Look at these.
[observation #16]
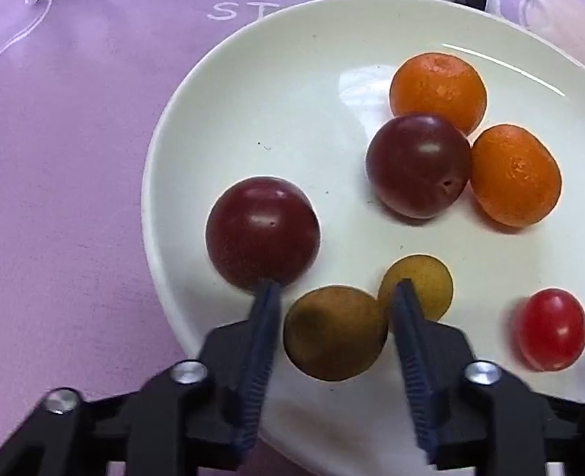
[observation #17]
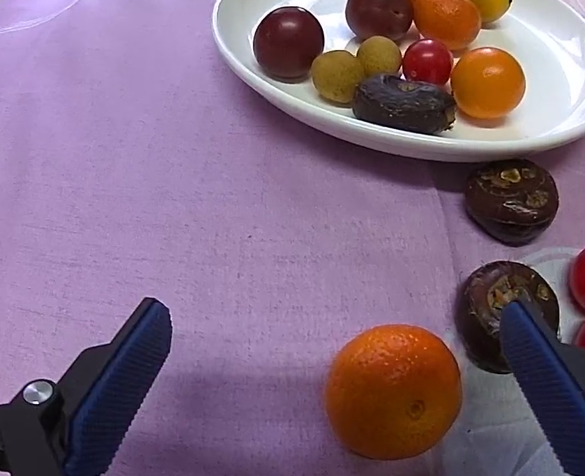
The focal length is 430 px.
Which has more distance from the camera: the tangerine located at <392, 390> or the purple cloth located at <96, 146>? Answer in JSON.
{"estimate": "purple cloth"}

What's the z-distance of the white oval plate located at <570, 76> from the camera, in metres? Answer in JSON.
{"estimate_m": 0.220}

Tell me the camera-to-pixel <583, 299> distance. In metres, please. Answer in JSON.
{"estimate_m": 0.143}

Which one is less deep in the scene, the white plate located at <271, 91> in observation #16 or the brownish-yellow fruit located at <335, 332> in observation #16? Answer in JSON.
{"estimate": "brownish-yellow fruit"}

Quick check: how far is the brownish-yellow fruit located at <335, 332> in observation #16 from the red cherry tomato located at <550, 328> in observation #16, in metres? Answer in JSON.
{"estimate_m": 0.078}

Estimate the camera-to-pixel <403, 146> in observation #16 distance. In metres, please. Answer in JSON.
{"estimate_m": 0.148}

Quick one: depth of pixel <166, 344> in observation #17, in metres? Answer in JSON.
{"estimate_m": 0.115}

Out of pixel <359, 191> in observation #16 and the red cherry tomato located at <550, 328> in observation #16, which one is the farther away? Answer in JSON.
{"estimate": "pixel <359, 191> in observation #16"}

